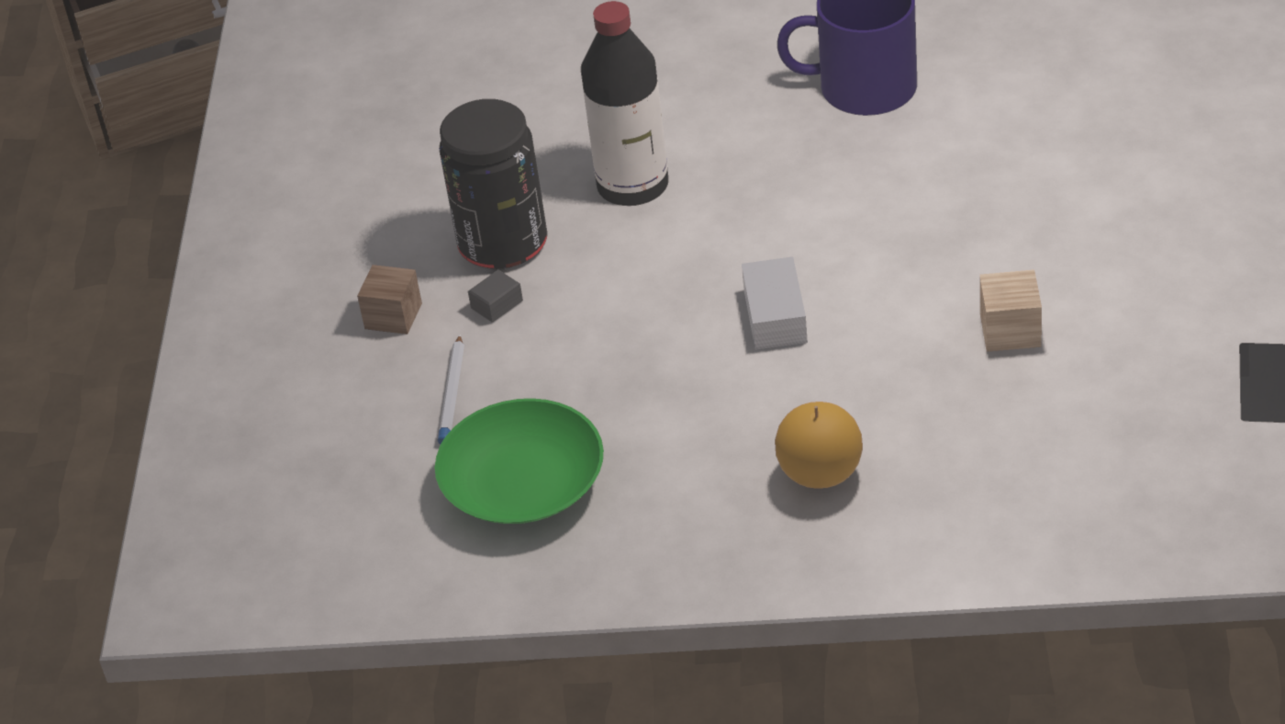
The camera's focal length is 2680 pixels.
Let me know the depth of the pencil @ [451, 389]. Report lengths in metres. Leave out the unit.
2.15
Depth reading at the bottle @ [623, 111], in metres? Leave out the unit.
2.23
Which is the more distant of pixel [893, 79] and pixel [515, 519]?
pixel [893, 79]
